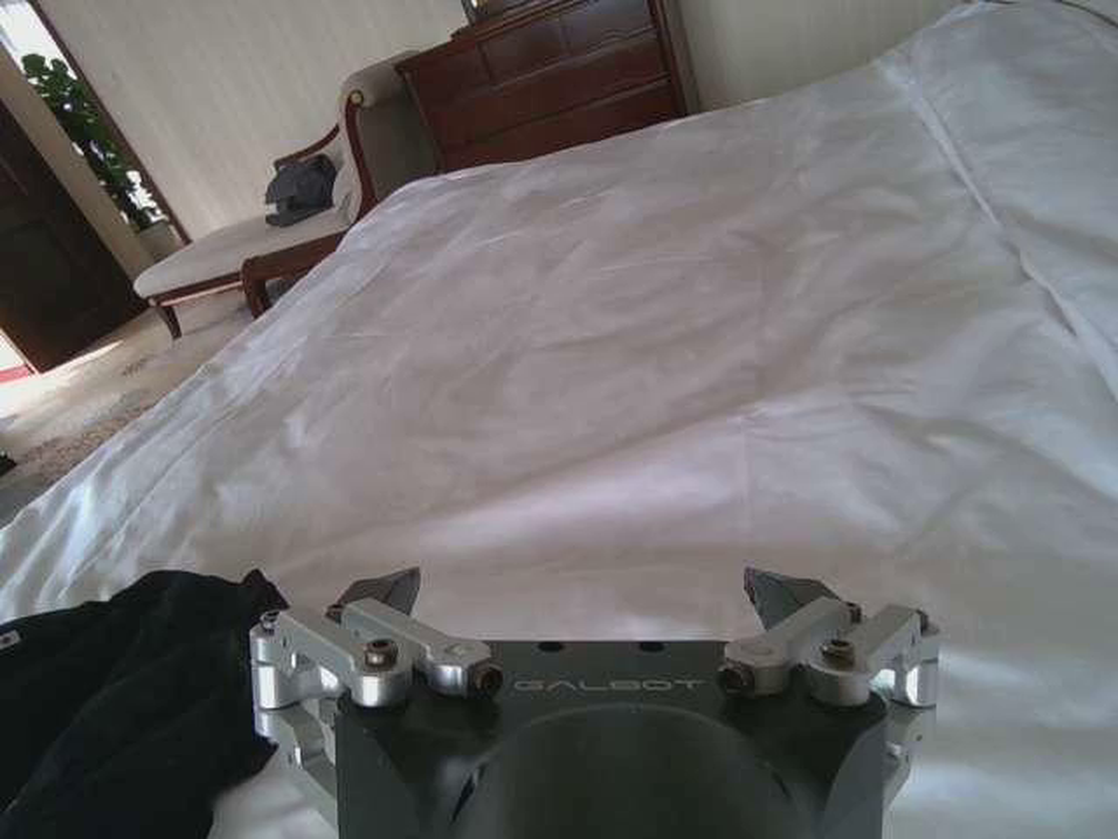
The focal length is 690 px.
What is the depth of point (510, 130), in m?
2.99
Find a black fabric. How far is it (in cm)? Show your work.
Position in the image: (301, 191)
Edges: (269, 202), (334, 174)
Size in pixels = √((334 - 269)² + (202 - 174)²) = 71 px
Physical size ≈ 35.7 cm
Depth = focal length · physical size / size in pixels = 690 · 35.7 / 71 = 346.9 cm
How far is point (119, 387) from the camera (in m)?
3.46
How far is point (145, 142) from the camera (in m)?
4.04
